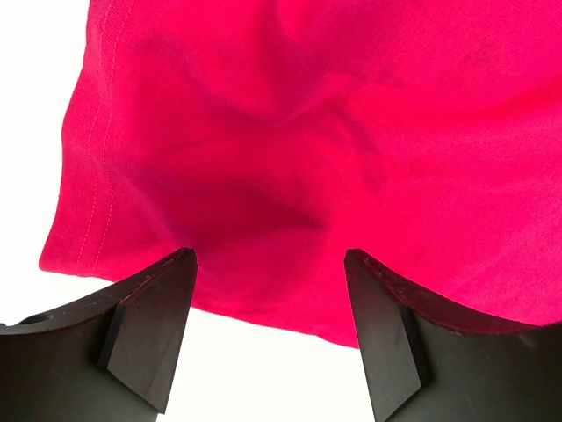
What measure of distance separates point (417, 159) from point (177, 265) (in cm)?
10.7

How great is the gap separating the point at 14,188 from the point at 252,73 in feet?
0.360

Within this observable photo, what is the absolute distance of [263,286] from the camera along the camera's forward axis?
175 mm

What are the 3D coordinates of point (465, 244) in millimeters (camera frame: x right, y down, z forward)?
(89, 14, 166)

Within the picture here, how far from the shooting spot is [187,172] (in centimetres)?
14.2

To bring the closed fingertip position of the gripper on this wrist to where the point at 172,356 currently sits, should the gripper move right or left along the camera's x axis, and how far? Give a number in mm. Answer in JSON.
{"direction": "left", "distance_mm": 33}

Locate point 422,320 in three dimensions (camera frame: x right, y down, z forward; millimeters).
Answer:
(29, 21, 70)

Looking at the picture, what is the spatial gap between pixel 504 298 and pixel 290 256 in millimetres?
126

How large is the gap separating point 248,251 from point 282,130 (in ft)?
0.196

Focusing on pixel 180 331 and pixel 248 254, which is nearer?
pixel 180 331

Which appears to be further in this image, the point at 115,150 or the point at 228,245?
the point at 228,245

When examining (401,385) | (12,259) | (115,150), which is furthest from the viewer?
(12,259)

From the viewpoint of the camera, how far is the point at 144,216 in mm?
151

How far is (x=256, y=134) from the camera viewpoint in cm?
13.8

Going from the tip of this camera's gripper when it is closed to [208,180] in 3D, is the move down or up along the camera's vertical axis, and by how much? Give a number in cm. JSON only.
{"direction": "up", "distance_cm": 3.1}

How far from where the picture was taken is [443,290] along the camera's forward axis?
0.180m

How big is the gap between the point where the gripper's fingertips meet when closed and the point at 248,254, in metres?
0.019

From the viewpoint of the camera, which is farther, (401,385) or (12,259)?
(12,259)

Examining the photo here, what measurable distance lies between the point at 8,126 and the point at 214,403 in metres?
0.183

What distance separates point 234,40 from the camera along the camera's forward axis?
0.117 meters

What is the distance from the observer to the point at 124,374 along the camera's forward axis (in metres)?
0.084

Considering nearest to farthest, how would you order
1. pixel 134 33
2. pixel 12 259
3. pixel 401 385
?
pixel 401 385, pixel 134 33, pixel 12 259

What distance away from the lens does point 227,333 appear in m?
0.189

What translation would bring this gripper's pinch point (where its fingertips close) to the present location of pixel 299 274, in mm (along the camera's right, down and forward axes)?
(14, 13, 24)

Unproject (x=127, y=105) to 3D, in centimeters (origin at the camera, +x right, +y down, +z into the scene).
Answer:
(-5.7, -4.1, 12.5)

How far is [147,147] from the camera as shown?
0.441 feet

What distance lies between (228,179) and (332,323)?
0.331 feet
